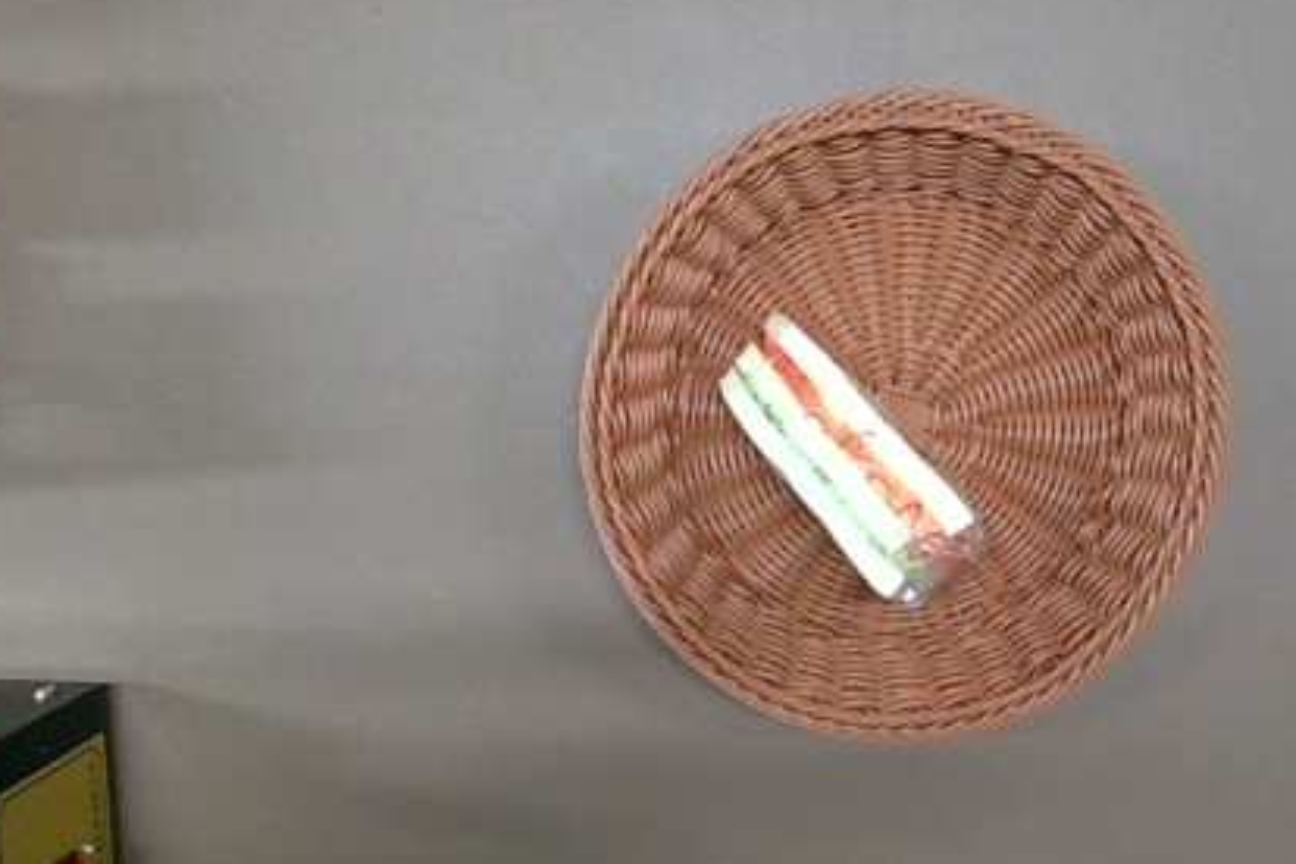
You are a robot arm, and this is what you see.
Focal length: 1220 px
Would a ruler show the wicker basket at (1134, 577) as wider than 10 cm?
Yes.

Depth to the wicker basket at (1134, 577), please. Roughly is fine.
57 cm.

